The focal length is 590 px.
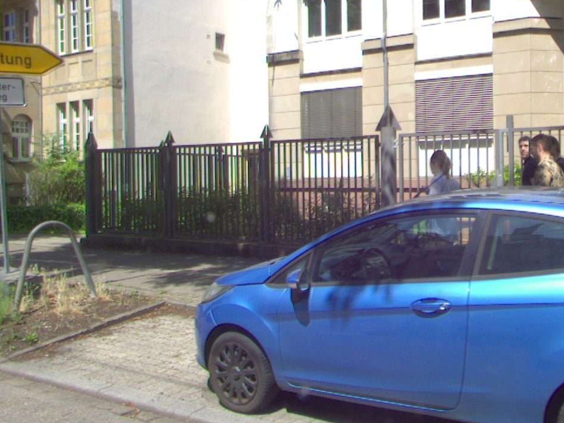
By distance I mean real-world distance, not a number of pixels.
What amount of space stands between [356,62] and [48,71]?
1016 cm

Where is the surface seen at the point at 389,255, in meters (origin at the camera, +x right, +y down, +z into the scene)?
(0.85, 0.34, 4.60)

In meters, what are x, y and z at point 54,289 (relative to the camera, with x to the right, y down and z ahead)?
(-2.76, 0.92, 8.04)

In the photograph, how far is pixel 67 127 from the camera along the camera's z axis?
25.4 m

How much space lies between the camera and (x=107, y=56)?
2293cm

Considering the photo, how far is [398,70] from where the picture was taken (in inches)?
597

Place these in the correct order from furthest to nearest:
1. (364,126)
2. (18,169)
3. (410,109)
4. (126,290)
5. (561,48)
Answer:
(18,169) > (364,126) > (410,109) > (561,48) > (126,290)

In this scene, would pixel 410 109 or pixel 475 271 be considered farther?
pixel 410 109

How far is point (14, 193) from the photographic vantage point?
2491 centimetres

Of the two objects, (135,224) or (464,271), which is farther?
(135,224)

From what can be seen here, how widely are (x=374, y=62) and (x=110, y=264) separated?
342 inches

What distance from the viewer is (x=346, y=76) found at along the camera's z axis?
53.2 ft

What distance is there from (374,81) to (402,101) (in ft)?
3.44

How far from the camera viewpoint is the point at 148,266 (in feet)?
33.7

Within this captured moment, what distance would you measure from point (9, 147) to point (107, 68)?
508 centimetres

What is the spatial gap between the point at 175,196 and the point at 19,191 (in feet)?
49.9

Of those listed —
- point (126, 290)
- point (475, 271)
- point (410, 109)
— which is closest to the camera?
point (475, 271)

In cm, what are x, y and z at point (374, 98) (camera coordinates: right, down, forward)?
(253, -296, 1566)

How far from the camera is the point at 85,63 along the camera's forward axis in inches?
937

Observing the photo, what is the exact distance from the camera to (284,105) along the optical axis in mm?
17673

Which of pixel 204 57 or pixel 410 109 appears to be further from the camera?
pixel 204 57

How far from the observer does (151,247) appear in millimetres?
12304

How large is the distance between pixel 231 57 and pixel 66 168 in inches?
345
